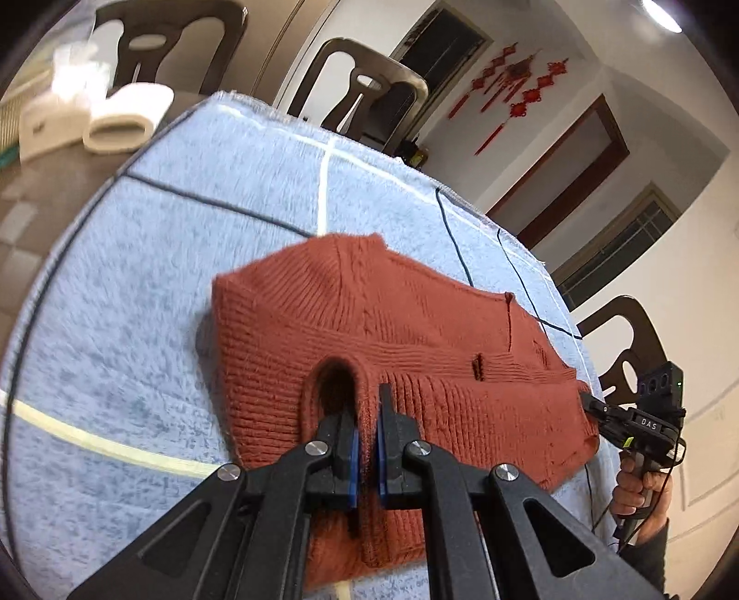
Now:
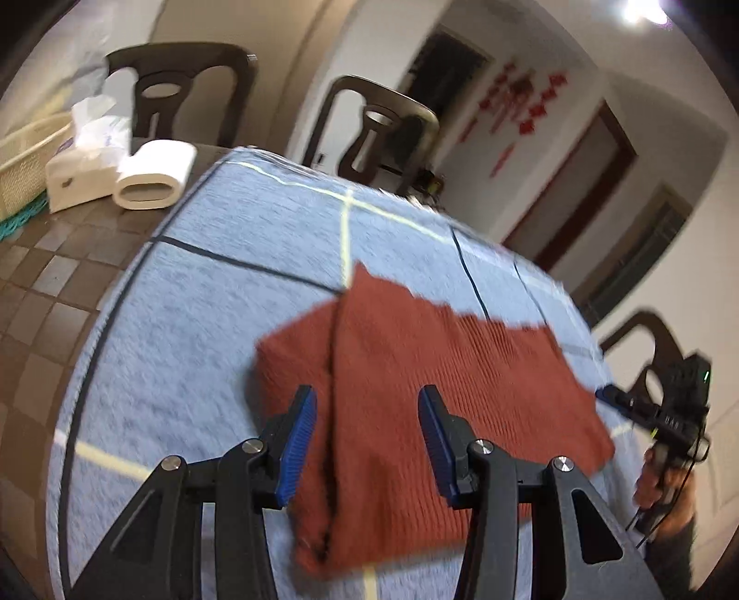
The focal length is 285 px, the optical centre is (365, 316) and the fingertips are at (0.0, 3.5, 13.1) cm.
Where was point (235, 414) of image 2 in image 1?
[182, 364]
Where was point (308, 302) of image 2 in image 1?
[276, 243]
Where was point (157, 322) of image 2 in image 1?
[108, 260]
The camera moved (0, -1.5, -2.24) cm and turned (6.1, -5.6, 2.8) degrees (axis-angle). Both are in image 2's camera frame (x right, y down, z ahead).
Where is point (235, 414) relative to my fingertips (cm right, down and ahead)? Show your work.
In image 1: (182, 364)
Lens distortion: too large to triangulate
Estimated depth ≈ 13.1 cm
Right of the camera ≈ -6.8 cm
Down from the camera ≈ 5.1 cm
Offset = (right, down, depth) - fingertips = (-6.8, 5.1, 13.1) - (0.0, 3.5, 13.1) = (-6.8, 1.6, 0.0) cm
If I closed now, would that point be between the fingertips? no
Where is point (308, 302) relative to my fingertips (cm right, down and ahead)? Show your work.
In image 1: (276, 243)
Lens distortion: too large to triangulate
Estimated depth ≈ 20.4 cm
Right of the camera = (x - centre x) · depth / focal length = (308 - 365) · 20.4 / 285 = -4.1 cm
Down from the camera = (y - centre y) · depth / focal length = (302 - 316) · 20.4 / 285 = -1.0 cm
Offset = (right, down, depth) - fingertips = (-4.1, -1.0, 20.4) - (0.0, 3.5, 13.1) = (-4.1, -4.5, 7.3) cm
If I closed now, would that point be between the fingertips? no
